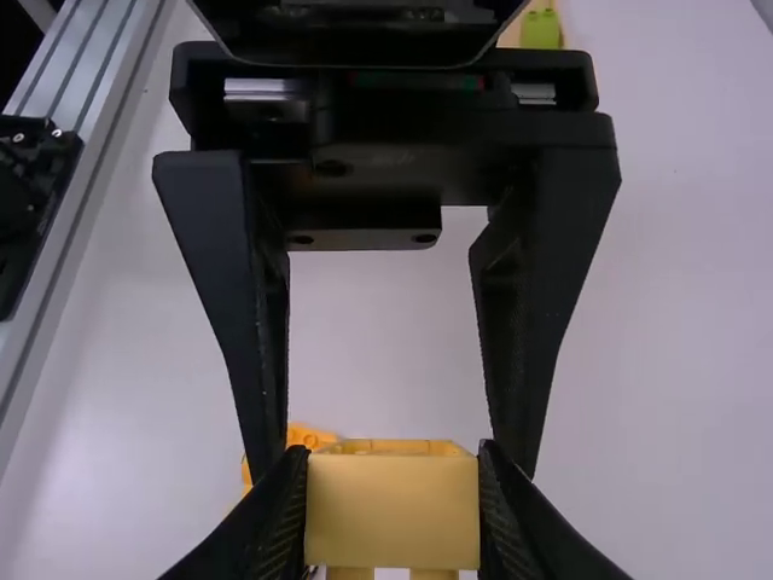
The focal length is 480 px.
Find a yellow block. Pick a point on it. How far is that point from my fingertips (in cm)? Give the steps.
Where the fingertips would meet: at (391, 469), depth ≈ 9.5 cm
Yellow block: at (390, 504), depth ≈ 8.5 cm
Ahead = object depth - fingertip depth = 8.5 - 9.5 = -1.0 cm
Right of the fingertips ≈ 0.0 cm
Down from the fingertips ≈ 0.3 cm
Total distance = √(ahead² + right² + down²) = √((-1.0)² + 0.0² + 0.3²) = 1.0 cm
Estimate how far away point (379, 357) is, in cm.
35.3
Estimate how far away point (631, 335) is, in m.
0.34
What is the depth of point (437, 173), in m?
0.12
